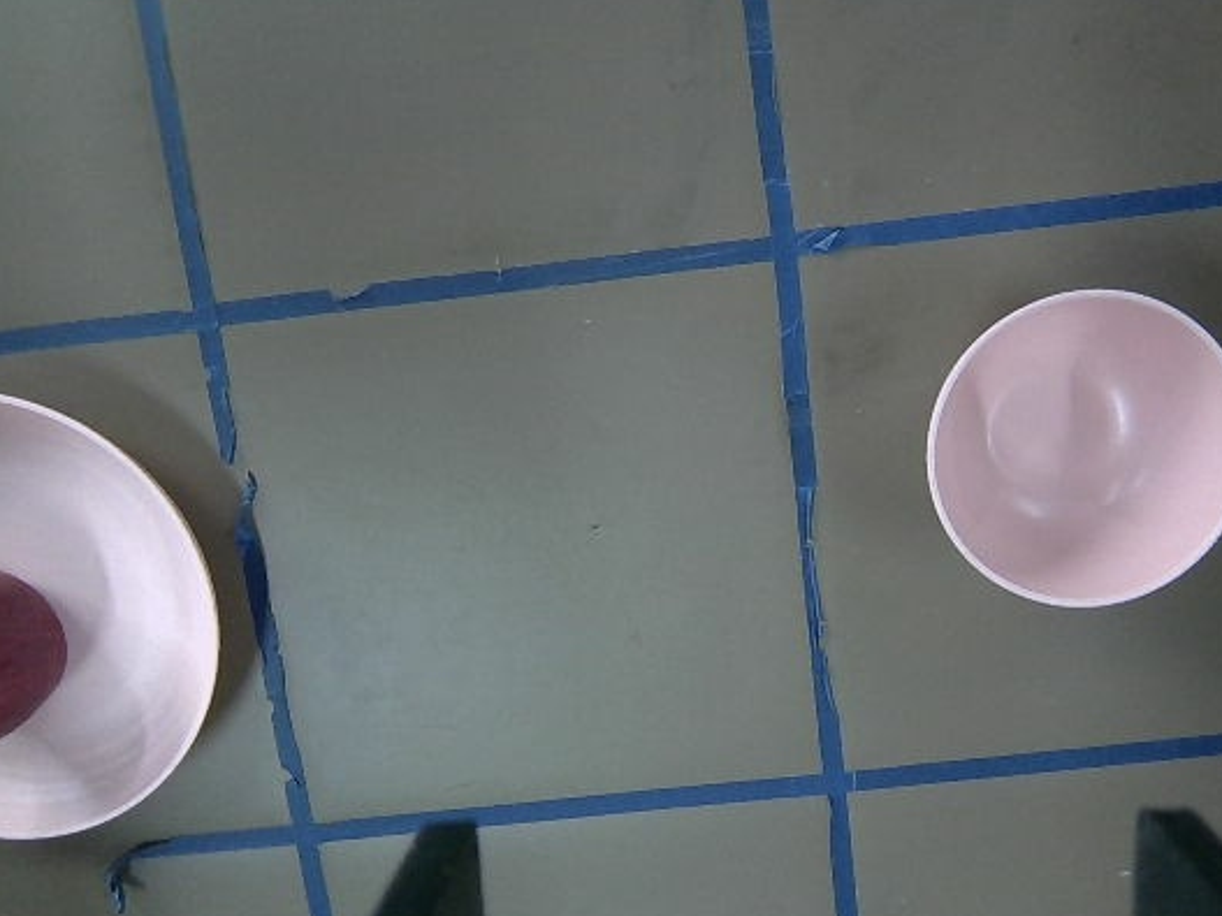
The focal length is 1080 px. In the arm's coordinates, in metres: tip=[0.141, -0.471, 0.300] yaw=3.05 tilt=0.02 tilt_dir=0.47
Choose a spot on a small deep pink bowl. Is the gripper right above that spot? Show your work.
Small deep pink bowl: at (1090, 432)
Where the gripper would land: (767, 508)
Error right in the image ≈ 0.135 m
Error up in the image ≈ 0.030 m
Image right, in the arm's axes = (cos(yaw), sin(yaw)) = (cos(3.05), sin(3.05)) = (-0.996, 0.091)
Image up, in the arm's axes = (-sin(yaw), cos(yaw)) = (-0.091, -0.996)
Move = error right × image right + error up × image up = 0.135 × (-0.996, 0.091) + 0.030 × (-0.091, -0.996) = (-0.137, -0.018) m
Target = tip + move = (0.141, -0.471) + (-0.137, -0.018) = (0.004, -0.489) m
Distance to move = √((-0.137)² + (-0.018)²) = 0.138 m
Lined up (within 0.02 m)? 0.138 ≥ 0.02, so no
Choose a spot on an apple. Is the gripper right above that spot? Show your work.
Apple: at (17, 629)
Where the gripper would land: (767, 508)
Error right in the image ≈ -0.304 m
Error up in the image ≈ -0.038 m
Image right, in the arm's axes = (cos(yaw), sin(yaw)) = (cos(3.05), sin(3.05)) = (-0.996, 0.091)
Image up, in the arm's axes = (-sin(yaw), cos(yaw)) = (-0.091, -0.996)
Move = error right × image right + error up × image up = -0.304 × (-0.996, 0.091) + (-0.038) × (-0.091, -0.996) = (0.306, 0.010) m
Target = tip + move = (0.141, -0.471) + (0.306, 0.010) = (0.447, -0.461) m
Distance to move = √(0.306² + 0.010²) = 0.306 m
Lined up (within 0.02 m)? 0.306 ≥ 0.02, so no
